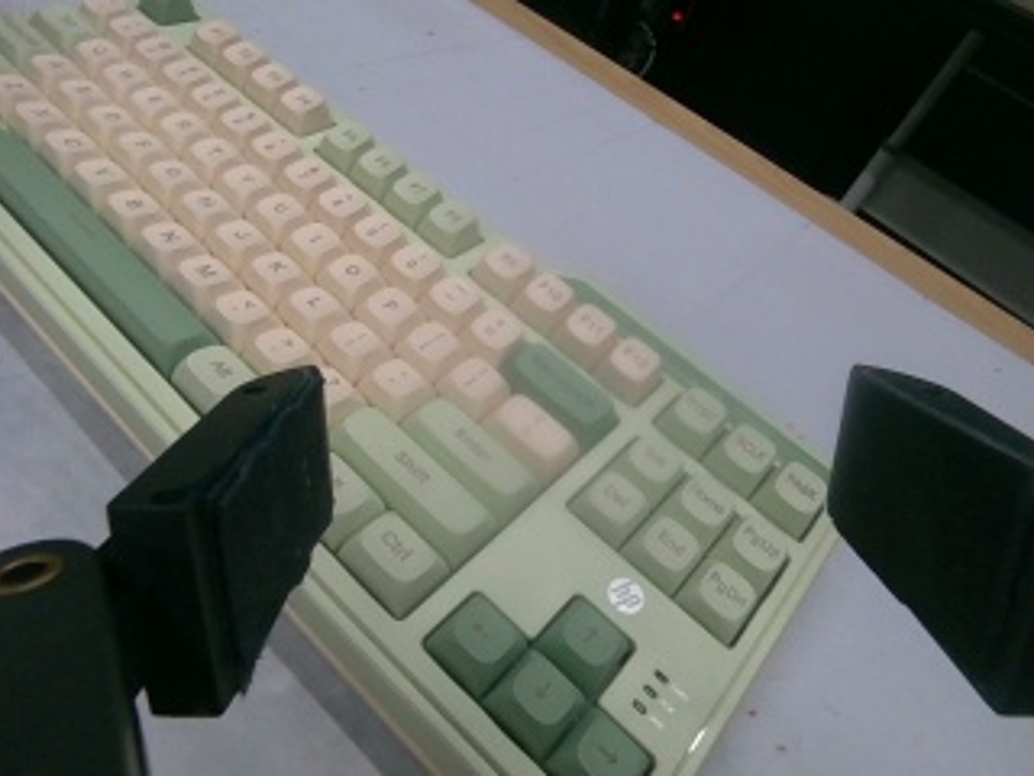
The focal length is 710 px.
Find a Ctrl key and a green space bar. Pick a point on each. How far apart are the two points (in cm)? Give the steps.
Ctrl key: pixel (395, 564), depth ≈ 16.9 cm
Green space bar: pixel (143, 308), depth ≈ 19.9 cm
Difference in the image plane ≈ 10.1 cm
Depth difference = 19.9 − 16.9 = 3.0 cm
Distance = √(difference in the image plane² + depth difference²) = √(10.1² + 3.0²) = 10.5 cm
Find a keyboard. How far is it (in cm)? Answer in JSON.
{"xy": [570, 554], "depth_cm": 19.0}
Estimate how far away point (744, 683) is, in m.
0.179
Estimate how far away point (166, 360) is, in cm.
19.4
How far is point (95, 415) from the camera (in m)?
0.203
